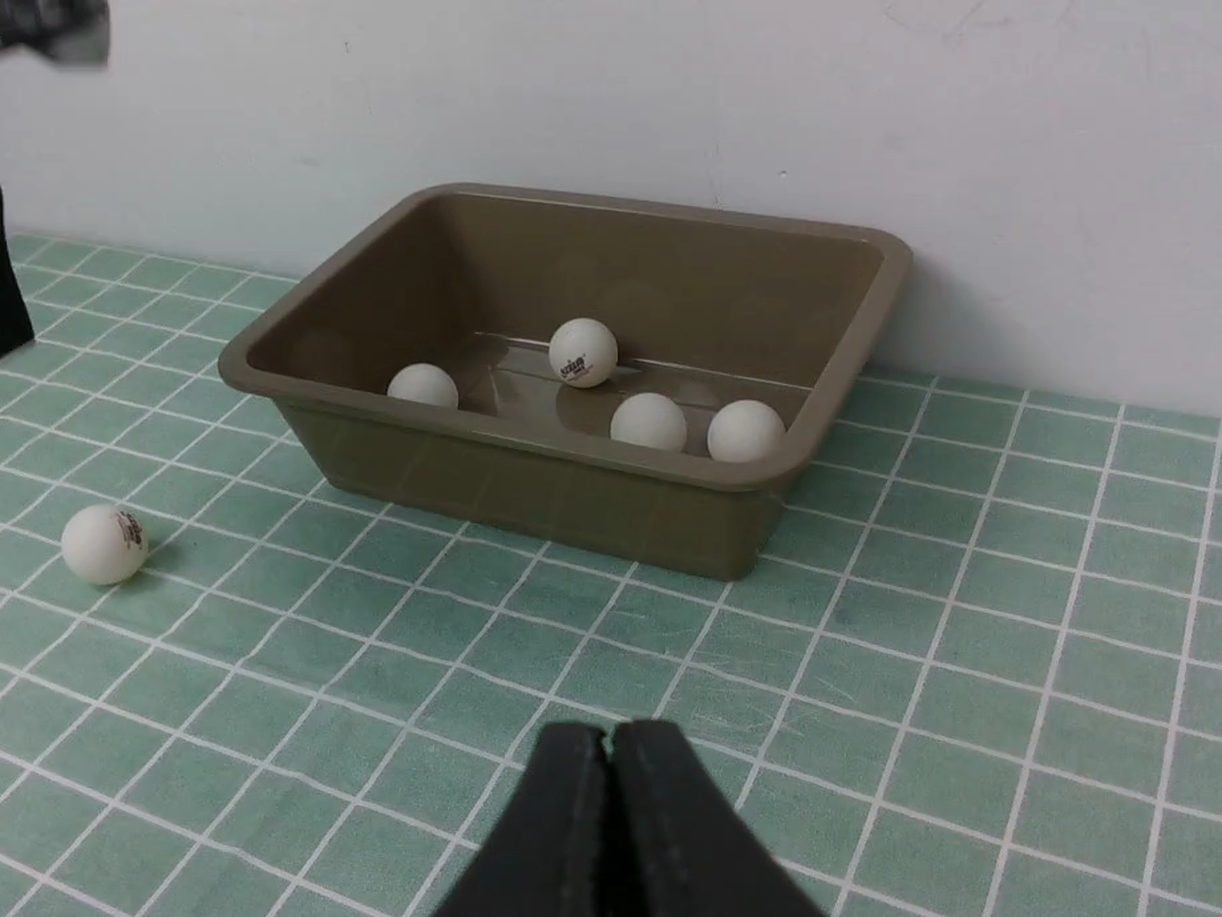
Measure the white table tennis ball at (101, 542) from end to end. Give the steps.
Actual span ~ 4.1 cm
Edge pixels: (74, 515), (133, 574)
Span in the image = sqrt((133 - 74)**2 + (574 - 515)**2) = 83 px
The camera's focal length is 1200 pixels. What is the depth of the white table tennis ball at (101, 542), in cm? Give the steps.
Depth = focal length * actual span / span in the image = 1200 * 4.1 / 83 = 59.3 cm
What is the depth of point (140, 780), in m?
0.520
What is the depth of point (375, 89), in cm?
75.5
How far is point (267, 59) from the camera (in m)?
0.778
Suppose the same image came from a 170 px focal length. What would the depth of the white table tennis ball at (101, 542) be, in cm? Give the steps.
Depth = focal length * actual span / span in the image = 170 * 4.1 / 83 = 8.4 cm
